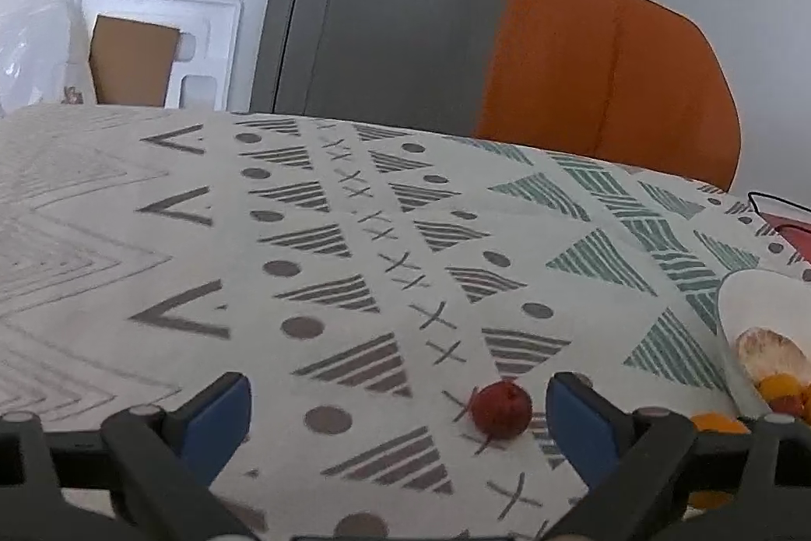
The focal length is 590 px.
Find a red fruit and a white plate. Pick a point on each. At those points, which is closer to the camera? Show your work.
Red fruit: pixel (500, 407), depth ~ 21.7 cm
White plate: pixel (755, 299), depth ~ 31.8 cm
Comparison: 21.7 < 31.8
Closer: red fruit
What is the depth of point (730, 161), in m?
0.767
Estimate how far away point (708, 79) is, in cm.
77.2
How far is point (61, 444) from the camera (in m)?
0.084
